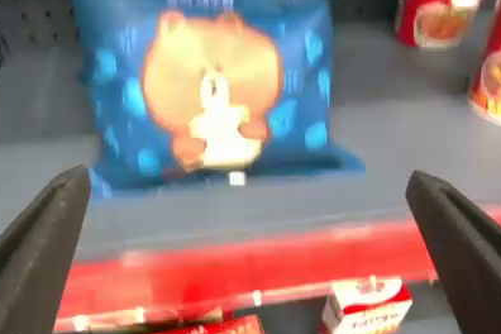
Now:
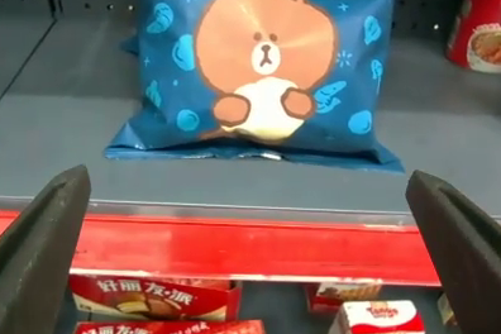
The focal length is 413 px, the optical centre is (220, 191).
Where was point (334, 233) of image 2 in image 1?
[306, 246]
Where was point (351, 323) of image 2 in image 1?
[341, 304]
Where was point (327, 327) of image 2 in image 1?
[320, 309]
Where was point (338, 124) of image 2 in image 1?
[295, 140]
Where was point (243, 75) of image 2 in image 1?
[195, 109]
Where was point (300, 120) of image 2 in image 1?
[257, 145]
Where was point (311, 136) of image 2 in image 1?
[271, 155]
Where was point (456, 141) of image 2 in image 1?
[412, 129]
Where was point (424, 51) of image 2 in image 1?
[373, 34]
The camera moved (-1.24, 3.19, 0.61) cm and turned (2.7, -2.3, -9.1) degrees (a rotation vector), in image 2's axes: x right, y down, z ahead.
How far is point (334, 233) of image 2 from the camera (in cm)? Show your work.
In image 1: (306, 246)
Lens distortion: small
With the camera's turn undone = (306, 246) rotated by (-2.7, 2.3, 9.1) degrees = (313, 281)
Shift in y = 281 - 233 = 48 px
Pixels from centre = 281 - 191 = 90 px
Depth = (focal length · move down - pixels from centre · move ahead) / shift = (413 · 3.19 - 90 · 0.61) / 48 = (1317.47 - 54.9) / 48 = 1262.57 / 48 = 26.3 cm
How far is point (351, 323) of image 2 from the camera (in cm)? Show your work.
In image 1: (341, 304)
Lens distortion: small
With the camera's turn undone = (341, 304) rotated by (-2.7, 2.3, 9.1) degrees = (340, 346)
Shift in y = 346 - 323 = 23 px
Pixels from centre = 346 - 191 = 155 px
Depth = (focal length · move down - pixels from centre · move ahead) / shift = (413 · 3.19 - 155 · 0.61) / 23 = (1317.47 - 94.55) / 23 = 1222.92 / 23 = 53.2 cm
